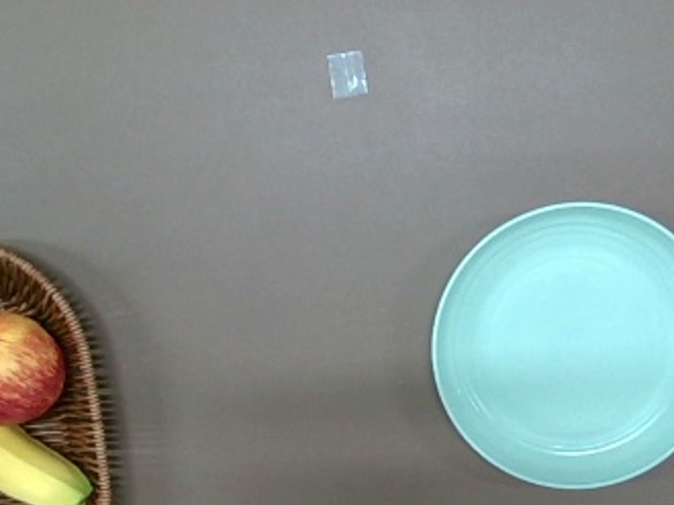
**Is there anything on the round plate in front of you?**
No, the part of the plate in view is empty.

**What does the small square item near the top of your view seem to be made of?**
Clear, shiny plastic

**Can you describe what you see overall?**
I'm looking down at a plain grey-brown surface with a light turquoise plate on the right, partly cut off by the edge of the view. At the lower left is part of a basket holding a red and yellow fruit and what looks like a banana. A small transparent square lies near the top.

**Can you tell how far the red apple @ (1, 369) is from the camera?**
52.6 cm.

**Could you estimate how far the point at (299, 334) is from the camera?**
56.9 cm.

